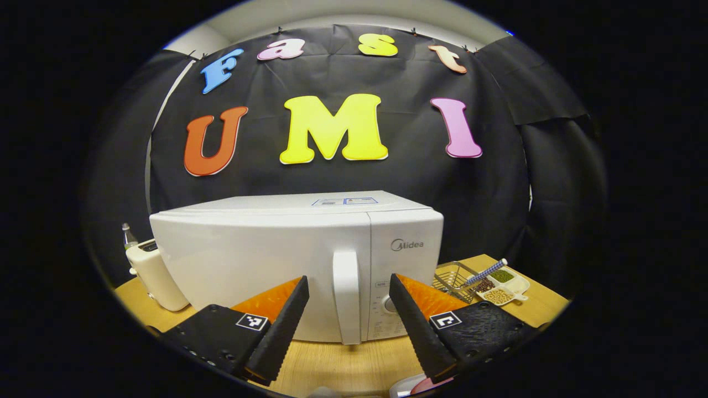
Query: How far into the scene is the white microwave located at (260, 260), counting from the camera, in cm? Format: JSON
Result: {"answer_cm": 14.8}
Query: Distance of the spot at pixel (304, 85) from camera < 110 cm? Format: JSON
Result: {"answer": true}
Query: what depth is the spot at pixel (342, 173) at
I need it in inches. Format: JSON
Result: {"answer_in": 21.2}
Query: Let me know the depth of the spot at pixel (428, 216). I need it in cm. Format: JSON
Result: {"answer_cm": 14.9}
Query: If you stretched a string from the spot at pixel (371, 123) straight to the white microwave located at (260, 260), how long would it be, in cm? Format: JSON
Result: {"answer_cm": 54.7}
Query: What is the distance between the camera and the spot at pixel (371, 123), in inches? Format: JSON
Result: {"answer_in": 20.9}
